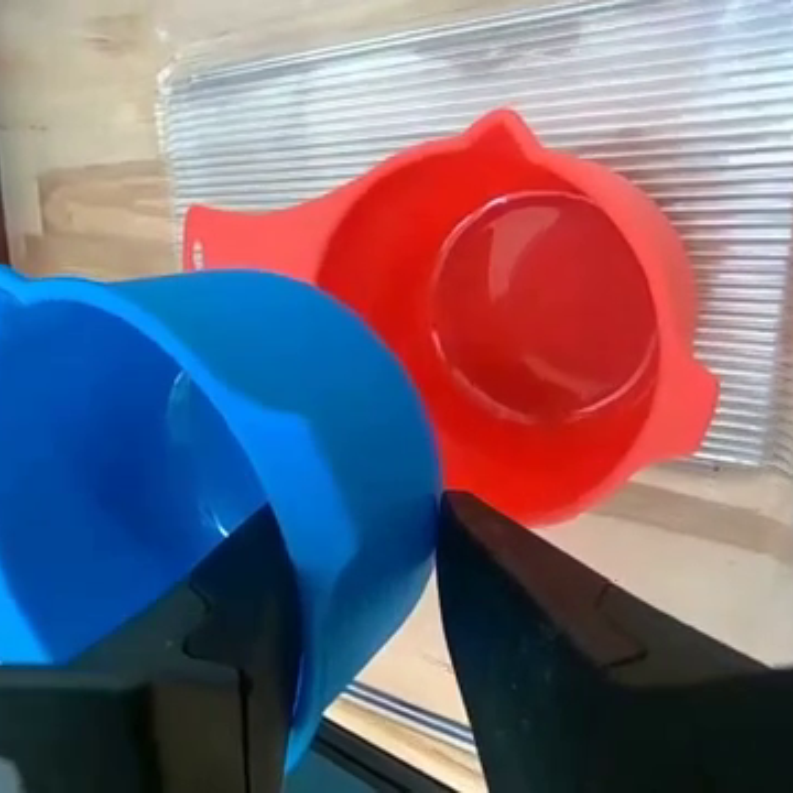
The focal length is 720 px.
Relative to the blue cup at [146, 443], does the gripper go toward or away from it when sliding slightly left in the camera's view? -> toward
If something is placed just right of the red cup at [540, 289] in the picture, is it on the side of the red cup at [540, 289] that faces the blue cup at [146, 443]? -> no
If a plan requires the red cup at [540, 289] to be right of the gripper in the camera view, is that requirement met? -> yes
